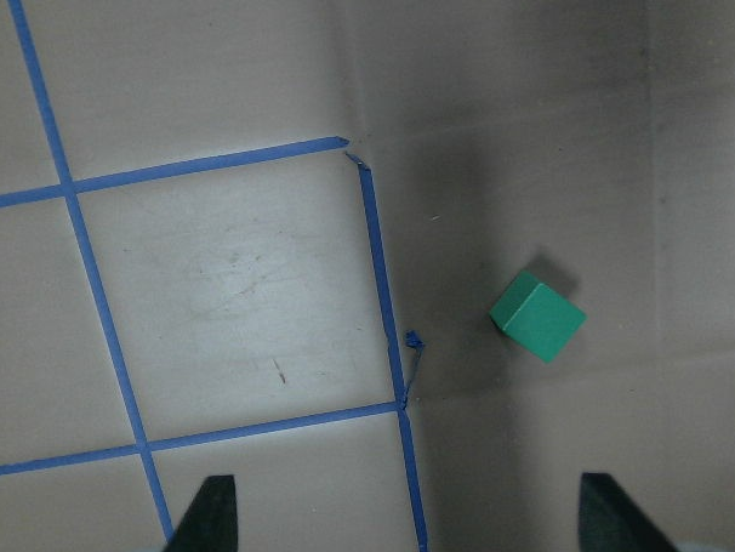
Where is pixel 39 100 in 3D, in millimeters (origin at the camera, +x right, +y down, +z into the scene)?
(-255, -137, 438)

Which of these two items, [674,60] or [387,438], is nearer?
[674,60]

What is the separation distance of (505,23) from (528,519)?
17.56 inches

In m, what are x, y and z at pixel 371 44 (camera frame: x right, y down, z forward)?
(0.003, -0.179, 0.436)

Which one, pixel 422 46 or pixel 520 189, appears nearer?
pixel 422 46

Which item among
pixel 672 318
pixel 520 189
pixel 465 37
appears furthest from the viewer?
pixel 672 318

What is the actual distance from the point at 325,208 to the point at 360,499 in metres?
0.276

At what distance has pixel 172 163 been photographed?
452 millimetres

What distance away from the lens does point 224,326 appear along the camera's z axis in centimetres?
48.6

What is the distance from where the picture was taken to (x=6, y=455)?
508 mm

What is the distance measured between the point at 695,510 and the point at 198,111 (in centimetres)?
58.7

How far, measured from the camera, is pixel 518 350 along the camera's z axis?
500 millimetres

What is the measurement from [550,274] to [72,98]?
41.3 centimetres

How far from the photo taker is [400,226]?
1.543ft

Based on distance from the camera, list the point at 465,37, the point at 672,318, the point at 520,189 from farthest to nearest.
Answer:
the point at 672,318, the point at 520,189, the point at 465,37

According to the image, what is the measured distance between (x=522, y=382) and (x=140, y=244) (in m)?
0.352

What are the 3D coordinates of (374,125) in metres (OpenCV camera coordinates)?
(0.005, -0.120, 0.451)

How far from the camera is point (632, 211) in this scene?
473 mm

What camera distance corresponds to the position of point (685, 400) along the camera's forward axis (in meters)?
0.516

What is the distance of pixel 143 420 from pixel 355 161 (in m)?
0.297

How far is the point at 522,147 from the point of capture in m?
0.458

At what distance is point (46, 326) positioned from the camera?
48.1 centimetres

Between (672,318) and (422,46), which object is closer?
(422,46)
